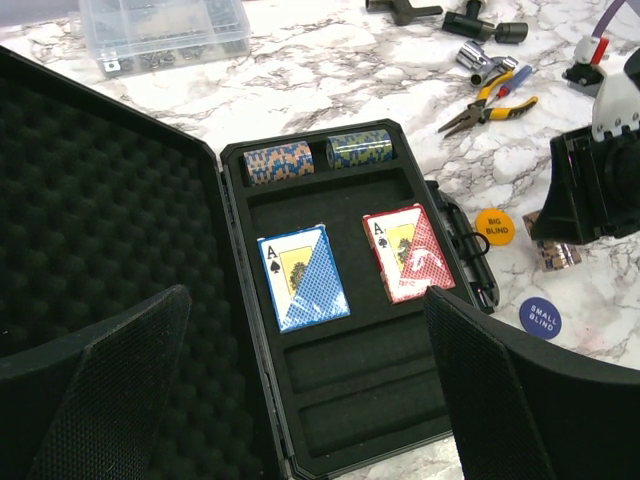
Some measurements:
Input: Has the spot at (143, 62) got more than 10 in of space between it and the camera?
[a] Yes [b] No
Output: [a] Yes
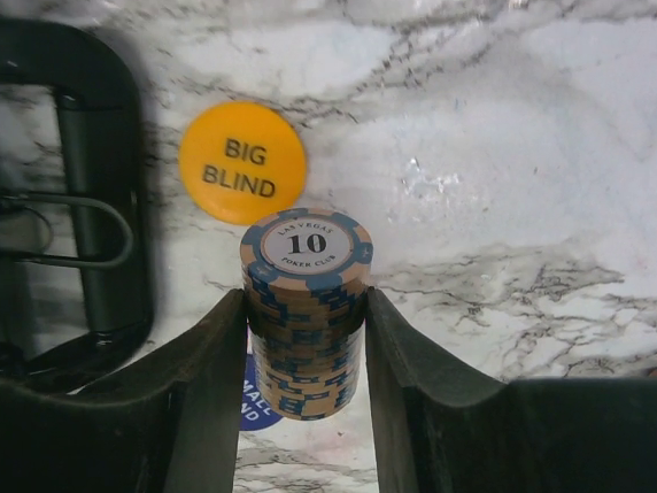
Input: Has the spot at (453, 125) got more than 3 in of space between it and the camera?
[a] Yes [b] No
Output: [a] Yes
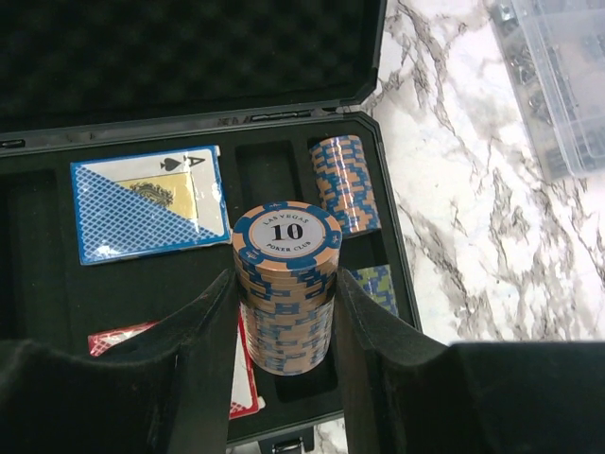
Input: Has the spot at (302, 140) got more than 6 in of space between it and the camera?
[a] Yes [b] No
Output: [a] Yes
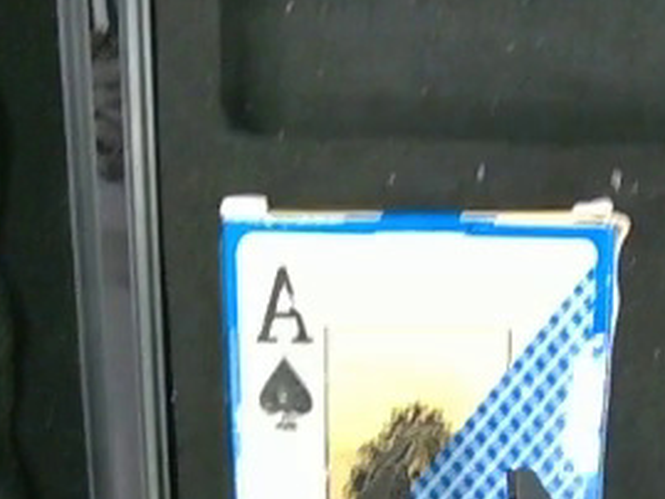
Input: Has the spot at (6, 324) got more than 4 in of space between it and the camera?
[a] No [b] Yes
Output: [b] Yes
